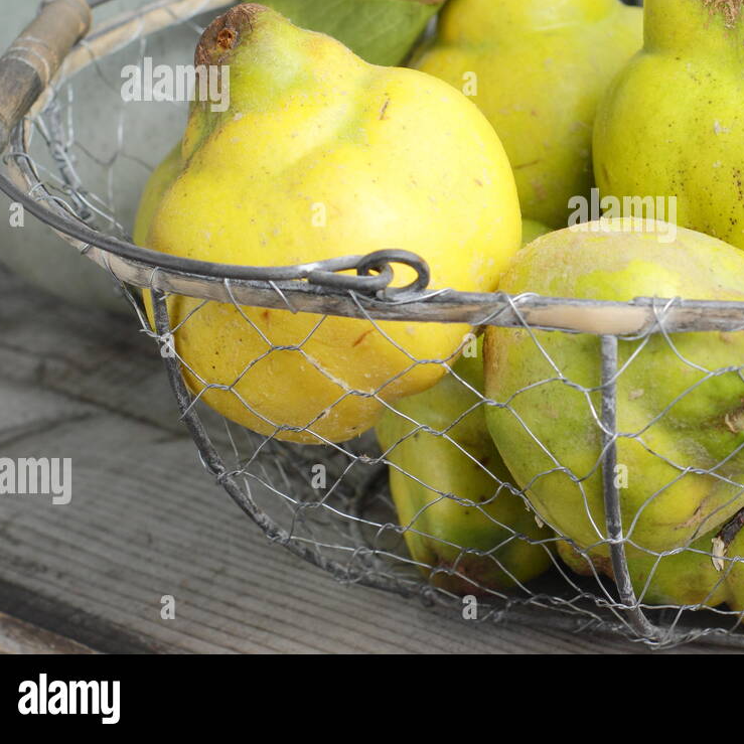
Tell me the distance between the camera and the quince fruit at (324,204).
Answer: ~0.401 m
quick check: the point at (343,9) or the point at (417,306) closer to cam?
Answer: the point at (417,306)
Give me the depth of the point at (189,564).
Answer: ~0.487 m
Say the depth of the point at (619,174).
Answer: ~0.450 m
If you stretched a string from the point at (417,306) straight to the quince fruit at (324,204), how long would it be?
Answer: ~0.043 m
Please estimate how far the point at (619,174) lies from the point at (343,9).
Answer: ~0.120 m
